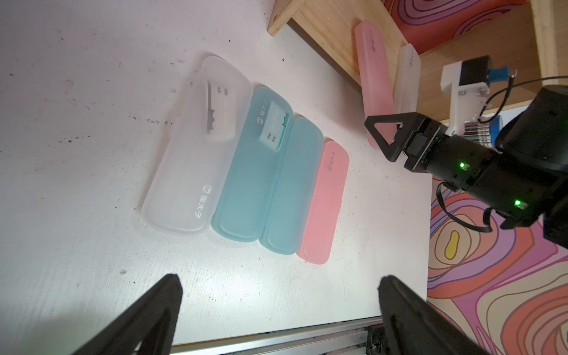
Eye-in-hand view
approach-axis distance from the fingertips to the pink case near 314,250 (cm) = 19
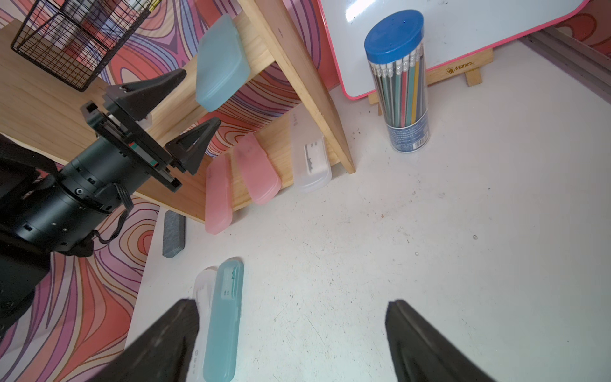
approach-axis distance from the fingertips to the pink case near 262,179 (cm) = 38
